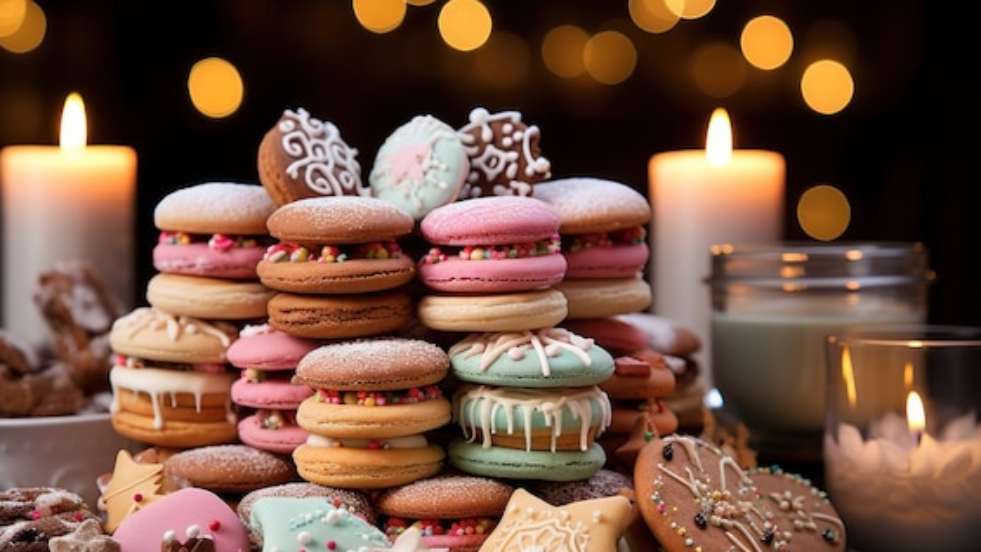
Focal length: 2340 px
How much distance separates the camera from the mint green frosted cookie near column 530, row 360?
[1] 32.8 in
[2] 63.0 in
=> 1
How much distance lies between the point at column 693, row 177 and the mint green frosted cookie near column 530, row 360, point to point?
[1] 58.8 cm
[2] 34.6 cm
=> 2
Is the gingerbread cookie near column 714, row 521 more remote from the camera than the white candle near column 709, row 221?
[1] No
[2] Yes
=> 1
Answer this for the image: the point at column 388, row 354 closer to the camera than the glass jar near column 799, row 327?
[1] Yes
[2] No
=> 1
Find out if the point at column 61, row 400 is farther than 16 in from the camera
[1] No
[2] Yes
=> 2
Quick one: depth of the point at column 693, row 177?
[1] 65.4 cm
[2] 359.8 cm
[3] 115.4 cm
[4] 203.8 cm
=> 3
